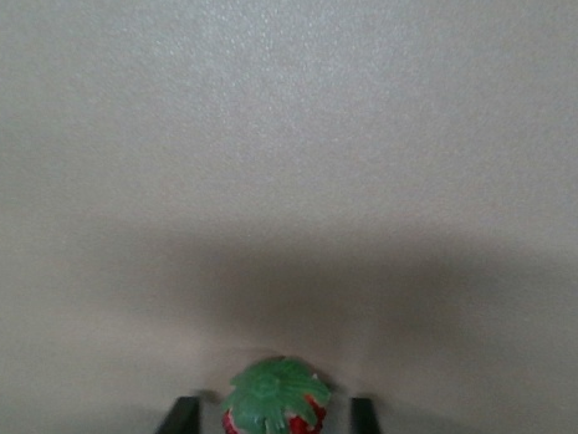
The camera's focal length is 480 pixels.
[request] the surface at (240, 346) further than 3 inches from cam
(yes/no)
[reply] Yes
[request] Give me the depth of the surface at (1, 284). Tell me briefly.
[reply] 6.2 inches, roughly.
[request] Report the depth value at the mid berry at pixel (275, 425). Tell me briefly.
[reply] 5.3 inches from the camera.
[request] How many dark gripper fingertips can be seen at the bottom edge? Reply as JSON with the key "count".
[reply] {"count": 2}
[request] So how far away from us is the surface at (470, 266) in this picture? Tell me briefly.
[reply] About 5.7 inches from the camera.
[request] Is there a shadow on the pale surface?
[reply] Yes, a soft dark shadow falls across the surface.
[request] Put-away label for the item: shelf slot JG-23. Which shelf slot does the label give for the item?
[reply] Slot JG-23
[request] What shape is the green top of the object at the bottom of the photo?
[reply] A rounded, leafy cap
